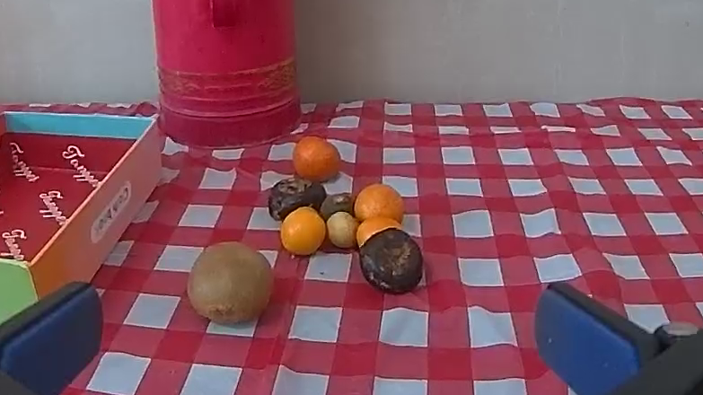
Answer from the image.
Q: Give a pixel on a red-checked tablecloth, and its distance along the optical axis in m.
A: column 653, row 206, 0.518 m
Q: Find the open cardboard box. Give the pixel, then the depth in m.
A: column 24, row 197, 0.556 m
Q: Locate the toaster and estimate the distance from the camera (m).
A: I can't see the toaster here.
